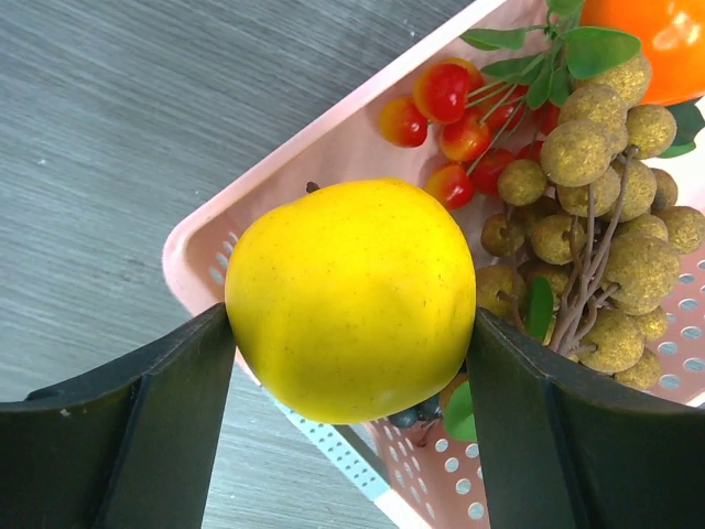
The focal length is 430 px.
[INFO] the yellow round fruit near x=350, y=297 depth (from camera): 106 millimetres
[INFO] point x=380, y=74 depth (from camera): 134 millimetres
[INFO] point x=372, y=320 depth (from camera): 107 millimetres
